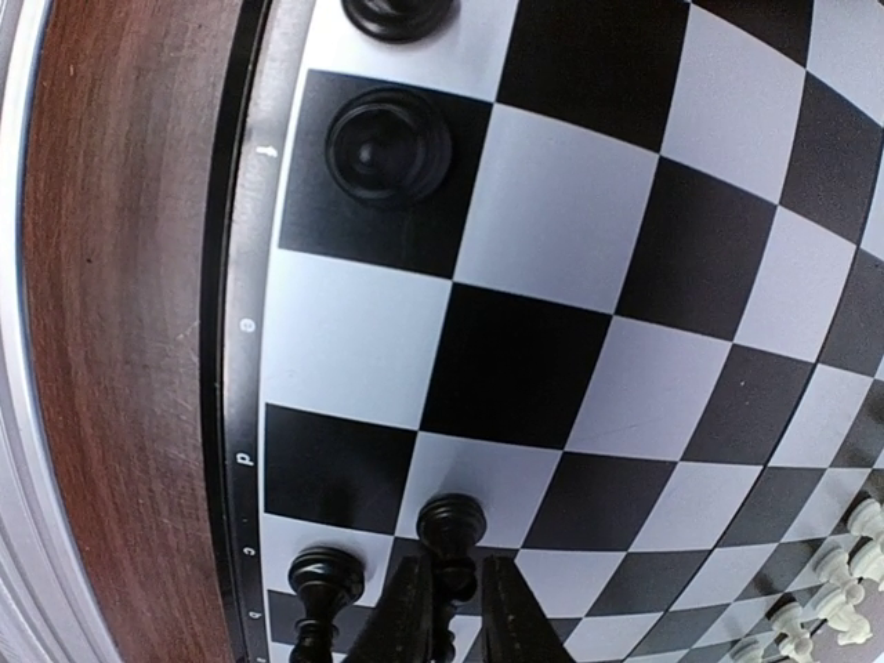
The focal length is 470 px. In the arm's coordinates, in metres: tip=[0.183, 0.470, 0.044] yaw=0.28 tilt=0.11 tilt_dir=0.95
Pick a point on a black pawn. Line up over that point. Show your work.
Black pawn: at (397, 21)
Spot straight below the gripper: (451, 539)
Error right in the picture ≈ -0.006 m
Error up in the picture ≈ 0.107 m
Picture right, in the arm's axes = (cos(yaw), sin(yaw)) = (cos(0.28), sin(0.28)) = (0.961, 0.276)
Picture up, in the arm's axes = (-sin(yaw), cos(yaw)) = (-0.276, 0.961)
Move = error right × picture right + error up × picture up = -0.006 × (0.961, 0.276) + 0.107 × (-0.276, 0.961) = (-0.035, 0.101) m
Target = tip + move = (0.183, 0.470) + (-0.035, 0.101) = (0.148, 0.571) m
Distance to move = √((-0.035)² + 0.101²) = 0.107 m
Lined up already (within 0.02 m)? 0.107 ≥ 0.02, so no
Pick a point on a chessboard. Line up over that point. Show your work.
Chessboard: at (615, 339)
Spot straight below the gripper: (451, 539)
Error right in the picture ≈ 0.033 m
Error up in the picture ≈ 0.051 m
Picture right, in the arm's axes = (cos(yaw), sin(yaw)) = (cos(0.28), sin(0.28)) = (0.961, 0.276)
Picture up, in the arm's axes = (-sin(yaw), cos(yaw)) = (-0.276, 0.961)
Move = error right × picture right + error up × picture up = 0.033 × (0.961, 0.276) + 0.051 × (-0.276, 0.961) = (0.018, 0.058) m
Target = tip + move = (0.183, 0.470) + (0.018, 0.058) = (0.201, 0.528) m
Distance to move = √(0.018² + 0.058²) = 0.061 m
Lined up already (within 0.02 m)? 0.061 ≥ 0.02, so no
